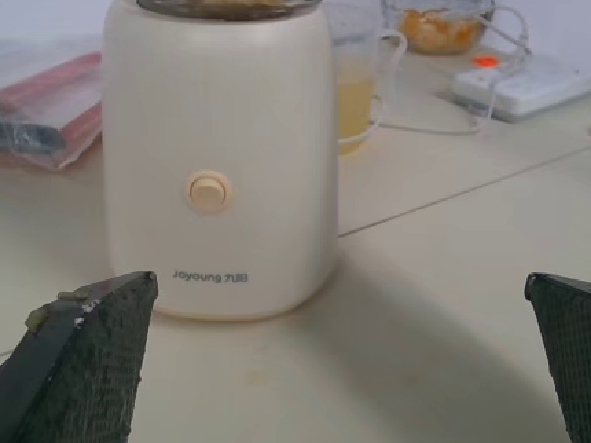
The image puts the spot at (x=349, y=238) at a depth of 366 mm.
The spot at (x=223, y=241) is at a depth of 264 mm.
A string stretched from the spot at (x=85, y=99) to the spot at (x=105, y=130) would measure 200 mm.
